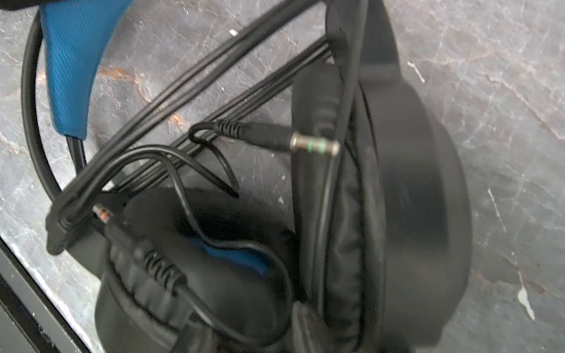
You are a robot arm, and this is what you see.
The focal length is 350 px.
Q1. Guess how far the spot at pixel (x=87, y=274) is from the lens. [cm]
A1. 20.7 cm.

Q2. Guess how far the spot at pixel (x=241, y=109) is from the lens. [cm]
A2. 21.0 cm.

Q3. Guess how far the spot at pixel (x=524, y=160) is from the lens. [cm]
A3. 22.2 cm.

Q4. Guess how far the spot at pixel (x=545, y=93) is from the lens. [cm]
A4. 22.5 cm.

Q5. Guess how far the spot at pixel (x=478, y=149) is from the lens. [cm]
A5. 22.1 cm.

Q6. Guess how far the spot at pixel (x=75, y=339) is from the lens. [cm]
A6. 20.5 cm.

